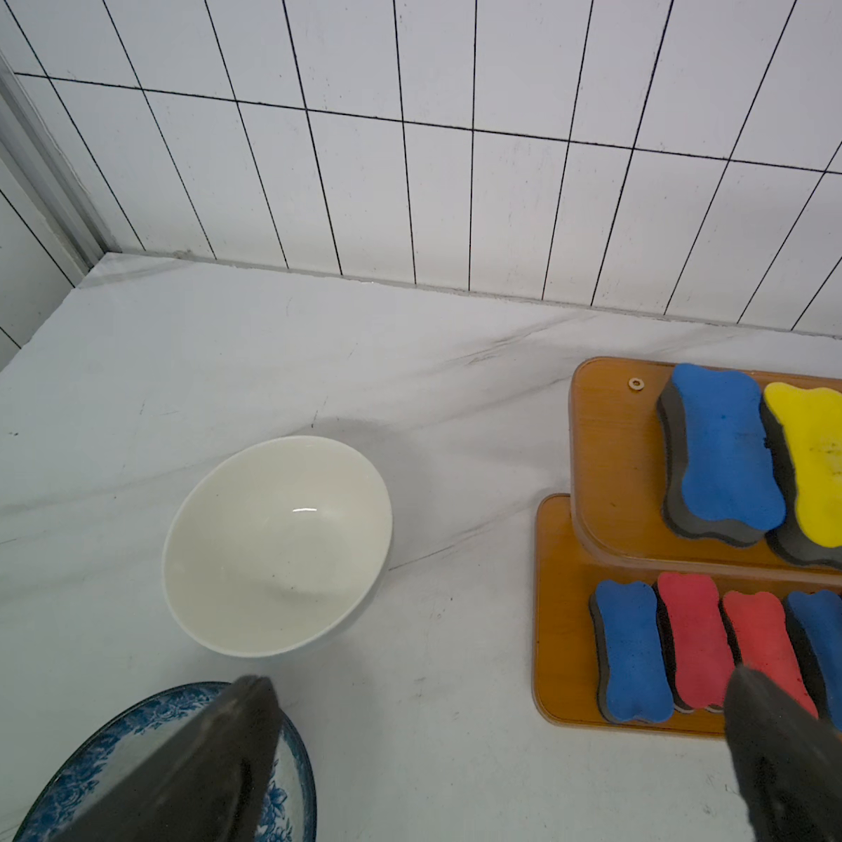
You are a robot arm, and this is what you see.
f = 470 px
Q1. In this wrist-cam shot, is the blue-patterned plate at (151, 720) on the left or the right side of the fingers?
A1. left

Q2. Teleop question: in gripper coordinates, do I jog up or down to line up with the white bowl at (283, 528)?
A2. down

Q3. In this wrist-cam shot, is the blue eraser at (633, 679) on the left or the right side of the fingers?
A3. right

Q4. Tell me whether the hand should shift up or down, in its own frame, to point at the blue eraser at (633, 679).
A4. down

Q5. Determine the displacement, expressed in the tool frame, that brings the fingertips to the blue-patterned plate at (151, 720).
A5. left: 6.1 inches, then down: 5.0 inches, then forward: 3.0 inches

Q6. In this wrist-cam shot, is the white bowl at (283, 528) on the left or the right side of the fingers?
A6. left

